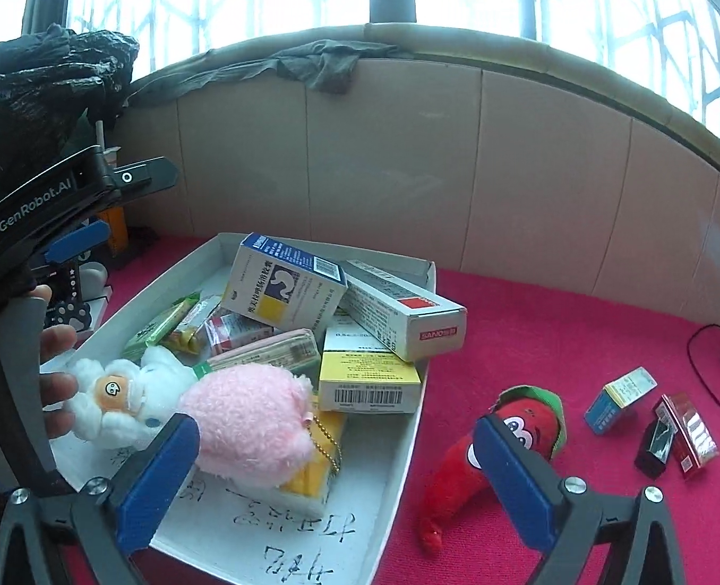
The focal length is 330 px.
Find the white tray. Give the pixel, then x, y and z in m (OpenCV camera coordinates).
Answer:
[396, 497], at (0.018, 0.093, 0.129)

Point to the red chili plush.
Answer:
(478,465)

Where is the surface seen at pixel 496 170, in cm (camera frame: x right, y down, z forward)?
(15.6, -14.1, 33.3)

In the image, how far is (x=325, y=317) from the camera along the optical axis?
0.773 feet

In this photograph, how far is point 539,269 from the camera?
0.375 metres

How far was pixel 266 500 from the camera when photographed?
15.0cm

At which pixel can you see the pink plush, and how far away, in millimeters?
[249, 428], 125 millimeters

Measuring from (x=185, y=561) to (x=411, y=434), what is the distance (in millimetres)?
131

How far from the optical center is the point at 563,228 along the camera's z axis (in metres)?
0.343

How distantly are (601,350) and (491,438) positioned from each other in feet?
0.939

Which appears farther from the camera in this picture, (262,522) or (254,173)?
(254,173)

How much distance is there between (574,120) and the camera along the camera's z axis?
10.87 inches

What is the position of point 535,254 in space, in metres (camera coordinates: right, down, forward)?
(0.221, -0.051, 0.368)

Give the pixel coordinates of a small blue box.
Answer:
(619,398)

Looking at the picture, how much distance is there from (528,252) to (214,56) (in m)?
0.485

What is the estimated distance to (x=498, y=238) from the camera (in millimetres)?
371

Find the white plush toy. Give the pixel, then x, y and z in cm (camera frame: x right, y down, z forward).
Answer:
[121,390], at (-13.5, 5.4, 14.4)

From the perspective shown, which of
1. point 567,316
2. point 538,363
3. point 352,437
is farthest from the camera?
point 567,316

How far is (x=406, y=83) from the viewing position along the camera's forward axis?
1.003 feet

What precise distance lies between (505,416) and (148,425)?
8.24 inches

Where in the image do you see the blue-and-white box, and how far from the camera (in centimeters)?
(281, 287), 22.4 centimeters

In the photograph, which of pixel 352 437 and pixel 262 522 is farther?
pixel 352 437

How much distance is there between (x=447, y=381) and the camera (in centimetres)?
24.4
